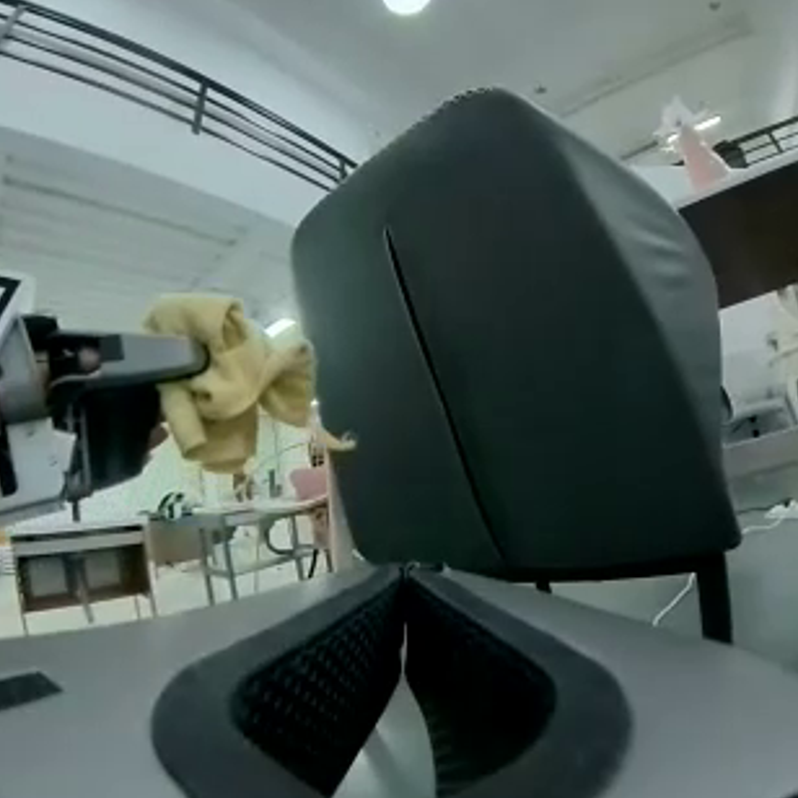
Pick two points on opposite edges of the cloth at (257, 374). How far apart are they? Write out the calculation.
True size ≈ 11.6 cm
Edges: (162, 394), (315, 363)
Size in pixels = √((315 − 162)² + (394 − 363)²) = 156 px
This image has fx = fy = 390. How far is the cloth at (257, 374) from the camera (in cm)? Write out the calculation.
Distance = focal length × true size ÷ size in pixels = 390 × 11.6 ÷ 156 = 29.0 cm
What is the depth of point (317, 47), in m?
3.941
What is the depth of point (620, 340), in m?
0.245
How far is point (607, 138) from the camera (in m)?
6.873
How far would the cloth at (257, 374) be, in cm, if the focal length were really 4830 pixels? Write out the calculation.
Distance = focal length × true size ÷ size in pixels = 4830 × 11.6 ÷ 156 = 359.2 cm
